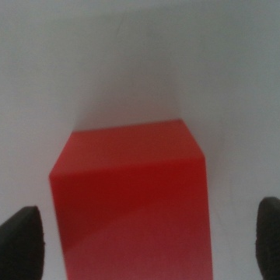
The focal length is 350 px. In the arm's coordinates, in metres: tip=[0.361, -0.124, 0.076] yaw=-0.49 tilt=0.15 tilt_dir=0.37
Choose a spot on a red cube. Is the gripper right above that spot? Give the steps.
Red cube: pixel (129, 197)
Where the gripper would land: (153, 231)
Error right in the picture: about -0.008 m
Error up in the picture: about 0.014 m
Picture right, in the arm's axes = (cos(yaw), sin(yaw)) = (cos(-0.49), sin(-0.49)) = (0.882, -0.471)
Picture up, in the arm's axes = (-sin(yaw), cos(yaw)) = (0.471, 0.882)
Move = error right * picture right + error up * picture up = -0.008 * (0.882, -0.471) + 0.014 * (0.471, 0.882) = (0.000, 0.016) m
New position = tip + move = (0.361, -0.124) + (0.000, 0.016) = (0.361, -0.108) m
Length of the move = sqrt(0.000^2 + 0.016^2) = 0.016 m
Lined up (within 0.02 m)? 0.016 < 0.02, so yes
